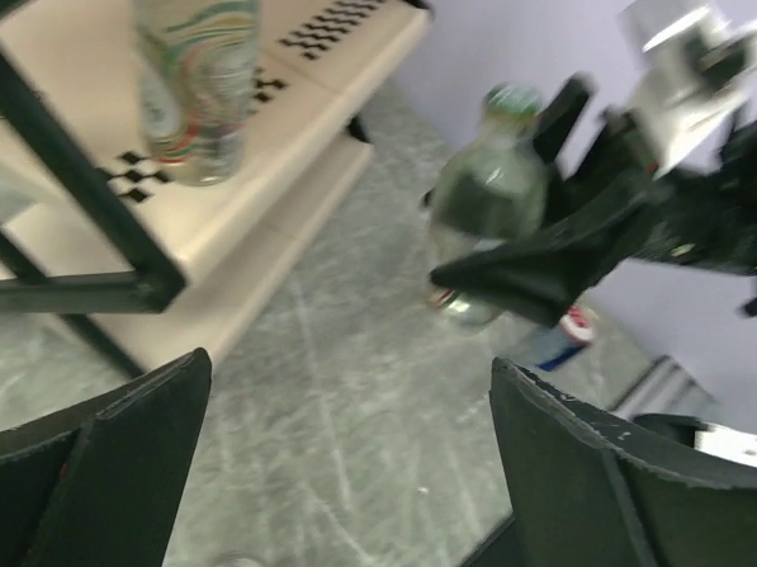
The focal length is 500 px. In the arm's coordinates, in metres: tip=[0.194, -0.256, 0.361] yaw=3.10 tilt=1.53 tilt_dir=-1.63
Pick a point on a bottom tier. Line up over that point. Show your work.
Bottom tier: pixel (213, 311)
Spot straight below the gripper: (219, 560)
Offset right in the picture ≈ -0.051 m
Offset up in the picture ≈ 0.222 m
Picture right, in the arm's axes = (cos(yaw), sin(yaw)) = (cos(3.10), sin(3.10)) = (-0.999, 0.042)
Picture up, in the arm's axes = (-sin(yaw), cos(yaw)) = (-0.042, -0.999)
Move = offset right × picture right + offset up × picture up = -0.051 × (-0.999, 0.042) + 0.222 × (-0.042, -0.999) = (0.042, -0.224) m
Target = tip + move = (0.194, -0.256) + (0.042, -0.224) = (0.236, -0.480) m
Length of the move = √(0.042² + (-0.224)²) = 0.228 m
Lined up to begin with (within 0.02 m)? 0.228 ≥ 0.02, so no
